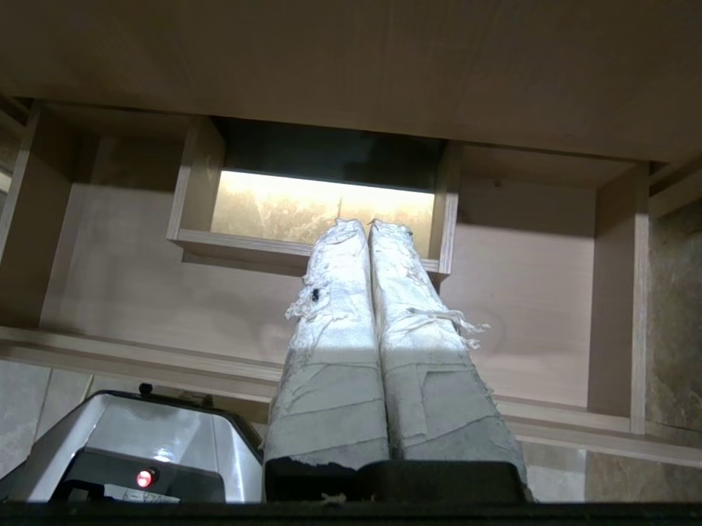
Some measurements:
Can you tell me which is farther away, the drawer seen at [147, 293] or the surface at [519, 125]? The drawer seen at [147, 293] is farther.
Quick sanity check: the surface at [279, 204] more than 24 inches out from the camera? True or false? True.
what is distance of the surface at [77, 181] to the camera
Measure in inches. Depth: 31.0 inches.
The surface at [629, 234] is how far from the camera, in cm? The surface at [629, 234] sits about 68.3 centimetres away.
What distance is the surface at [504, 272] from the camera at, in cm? Close to 76.6 centimetres.
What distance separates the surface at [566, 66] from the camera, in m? I'd estimate 0.434 metres.
